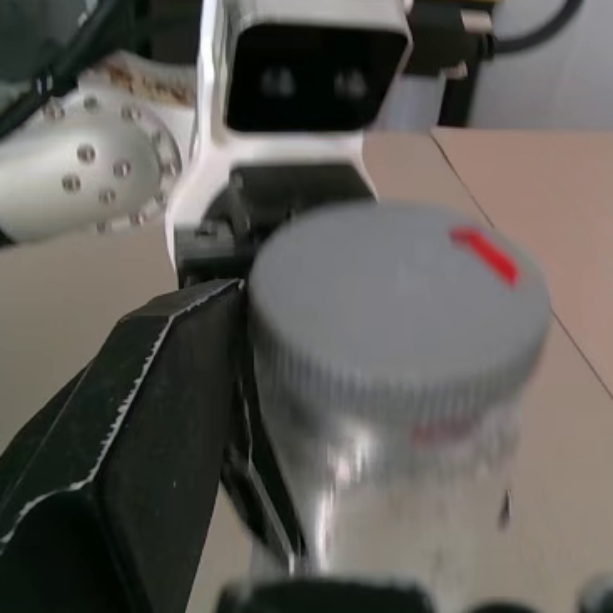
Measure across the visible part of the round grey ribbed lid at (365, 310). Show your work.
Physical size ≈ 4.4 cm
Opposite edges: (251, 303), (548, 322)
Apparent size = √((548 − 251)² + (322 − 303)²) = 298 px
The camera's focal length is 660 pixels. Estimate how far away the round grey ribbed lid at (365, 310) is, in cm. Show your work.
Depth = focal length × physical size / apparent size = 660 × 4.4 / 298 = 9.7 cm
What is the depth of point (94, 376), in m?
0.067
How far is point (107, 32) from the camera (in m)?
0.153
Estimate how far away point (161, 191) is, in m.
0.238
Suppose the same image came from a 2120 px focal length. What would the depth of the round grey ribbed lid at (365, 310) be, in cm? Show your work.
Depth = focal length × physical size / apparent size = 2120 × 4.4 / 298 = 31.3 cm
